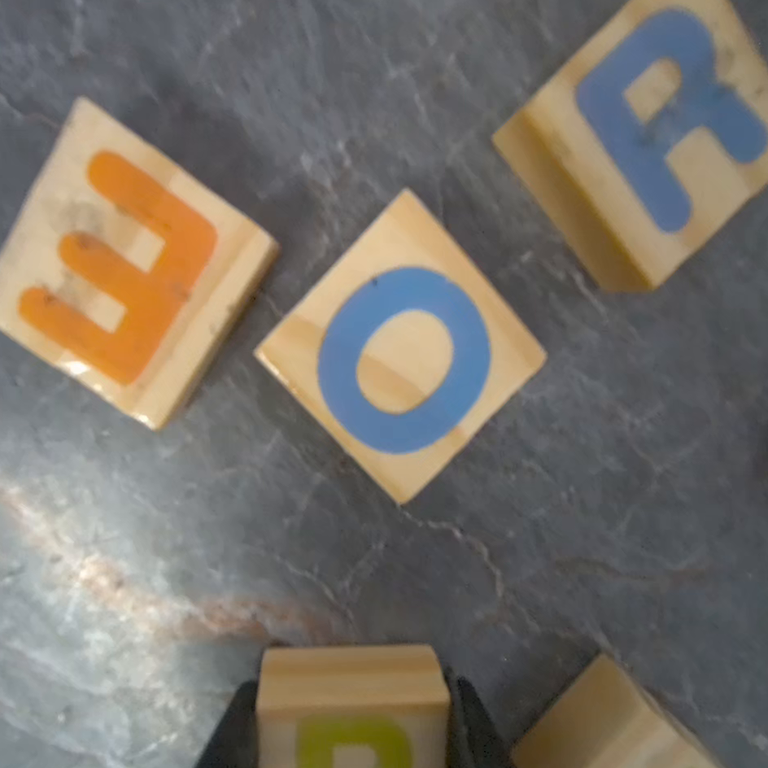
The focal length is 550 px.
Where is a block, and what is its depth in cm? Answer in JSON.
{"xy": [126, 271], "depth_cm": 7.1}
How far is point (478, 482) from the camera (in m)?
0.091
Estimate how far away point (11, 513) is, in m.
0.088
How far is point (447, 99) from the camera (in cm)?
8.2
